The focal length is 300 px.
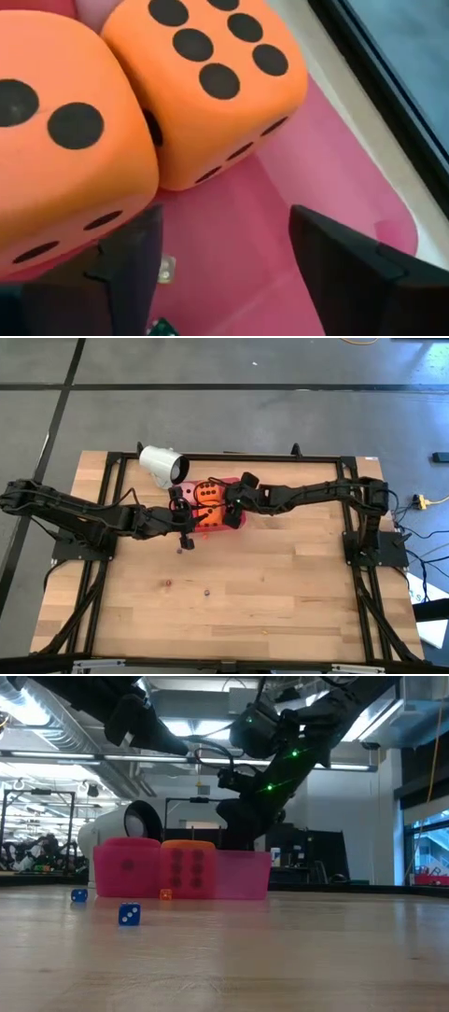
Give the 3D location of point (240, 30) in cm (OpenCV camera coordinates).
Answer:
(0.7, -5.9, 13.2)

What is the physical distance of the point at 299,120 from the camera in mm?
232

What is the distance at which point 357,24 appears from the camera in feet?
0.907

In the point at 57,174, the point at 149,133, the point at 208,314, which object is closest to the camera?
the point at 57,174

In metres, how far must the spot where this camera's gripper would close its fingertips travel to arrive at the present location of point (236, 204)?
0.081

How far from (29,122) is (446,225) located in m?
0.275

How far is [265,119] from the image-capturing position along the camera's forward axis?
13.0 centimetres

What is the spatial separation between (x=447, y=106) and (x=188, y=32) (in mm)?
1997

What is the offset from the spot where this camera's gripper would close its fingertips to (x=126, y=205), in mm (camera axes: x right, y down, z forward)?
(-41, -3, 10)

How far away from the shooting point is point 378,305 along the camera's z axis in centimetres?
6.4

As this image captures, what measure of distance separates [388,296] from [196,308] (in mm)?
120

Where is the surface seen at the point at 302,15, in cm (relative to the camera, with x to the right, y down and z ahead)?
(7.0, -13.9, 28.2)

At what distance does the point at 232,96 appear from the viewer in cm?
11.8

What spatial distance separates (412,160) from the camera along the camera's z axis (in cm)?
25.1

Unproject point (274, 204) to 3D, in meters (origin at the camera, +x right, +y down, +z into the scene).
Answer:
(0.031, 0.024, 0.199)

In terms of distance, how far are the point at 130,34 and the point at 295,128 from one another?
14.5 centimetres

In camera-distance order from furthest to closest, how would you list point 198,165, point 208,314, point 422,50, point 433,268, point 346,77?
1. point 422,50
2. point 346,77
3. point 208,314
4. point 198,165
5. point 433,268

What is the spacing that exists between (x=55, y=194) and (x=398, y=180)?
9.32 inches

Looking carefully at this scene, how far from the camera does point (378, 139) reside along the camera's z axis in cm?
24.9

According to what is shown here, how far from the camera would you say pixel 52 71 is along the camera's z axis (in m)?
0.097

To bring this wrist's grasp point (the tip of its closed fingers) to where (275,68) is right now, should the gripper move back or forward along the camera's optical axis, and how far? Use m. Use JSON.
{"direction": "forward", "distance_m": 0.021}

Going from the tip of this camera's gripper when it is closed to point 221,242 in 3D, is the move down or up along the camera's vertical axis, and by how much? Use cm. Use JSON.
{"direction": "down", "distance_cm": 2.5}

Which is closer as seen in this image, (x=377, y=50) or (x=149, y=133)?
(x=149, y=133)

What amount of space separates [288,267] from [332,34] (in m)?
0.211

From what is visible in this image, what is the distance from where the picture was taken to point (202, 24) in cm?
12.5

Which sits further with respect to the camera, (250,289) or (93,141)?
(250,289)

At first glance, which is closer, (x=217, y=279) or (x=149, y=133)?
(x=149, y=133)
